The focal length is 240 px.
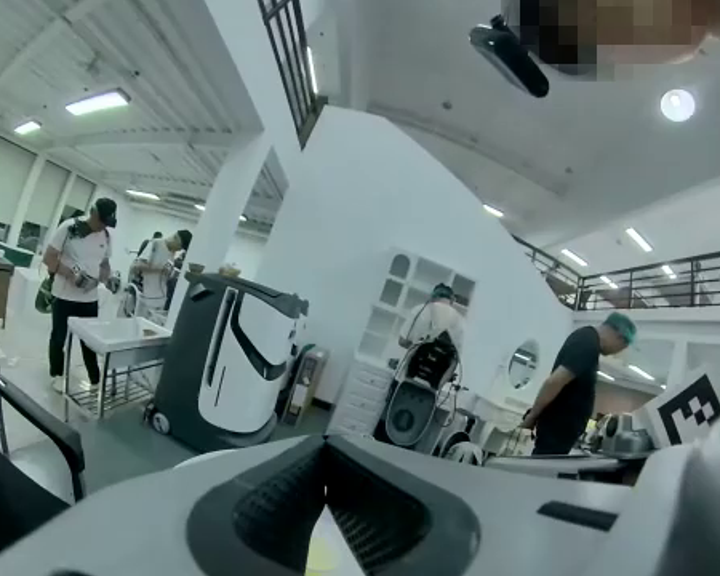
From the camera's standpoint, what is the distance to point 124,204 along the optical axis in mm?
3616

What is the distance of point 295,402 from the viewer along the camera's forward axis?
5.739 feet

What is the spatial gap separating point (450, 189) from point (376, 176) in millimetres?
894

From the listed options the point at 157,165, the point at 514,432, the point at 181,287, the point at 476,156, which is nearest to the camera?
the point at 181,287

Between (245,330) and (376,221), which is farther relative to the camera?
(376,221)

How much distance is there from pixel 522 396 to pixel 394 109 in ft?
19.694

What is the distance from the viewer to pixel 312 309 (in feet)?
8.152

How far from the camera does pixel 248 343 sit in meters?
1.131

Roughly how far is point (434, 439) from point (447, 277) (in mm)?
1551

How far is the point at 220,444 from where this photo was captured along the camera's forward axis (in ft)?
3.290

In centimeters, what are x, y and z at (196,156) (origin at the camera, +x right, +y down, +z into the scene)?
(-215.2, -189.3, 266.8)

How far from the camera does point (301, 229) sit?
8.580 feet

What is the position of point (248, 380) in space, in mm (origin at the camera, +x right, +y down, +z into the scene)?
(-575, 479, 1110)

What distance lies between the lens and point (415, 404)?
62.84 inches

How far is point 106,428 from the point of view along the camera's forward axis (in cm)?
75.2

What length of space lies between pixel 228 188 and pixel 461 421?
9.654ft

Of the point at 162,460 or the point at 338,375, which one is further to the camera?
the point at 338,375
